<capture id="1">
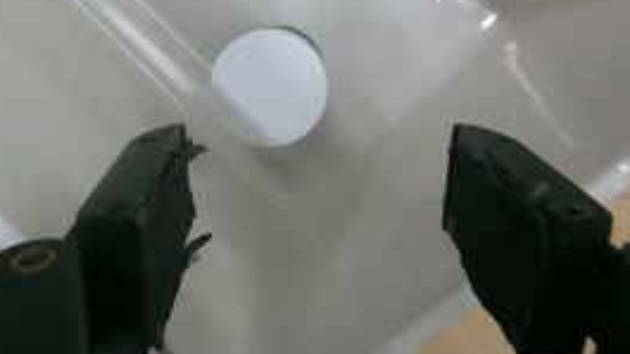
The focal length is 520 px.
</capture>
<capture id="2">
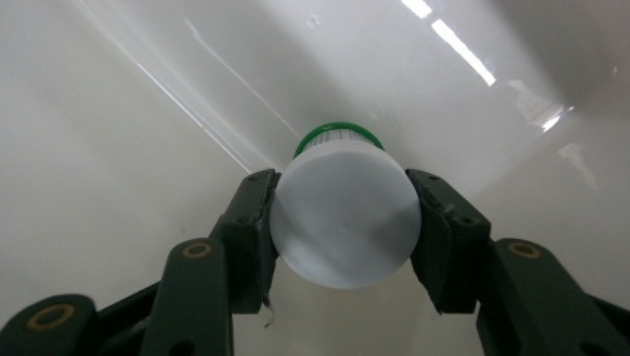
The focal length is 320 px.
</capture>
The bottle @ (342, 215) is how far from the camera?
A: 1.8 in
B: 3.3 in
B
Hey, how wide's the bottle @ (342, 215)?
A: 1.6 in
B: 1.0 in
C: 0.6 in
A
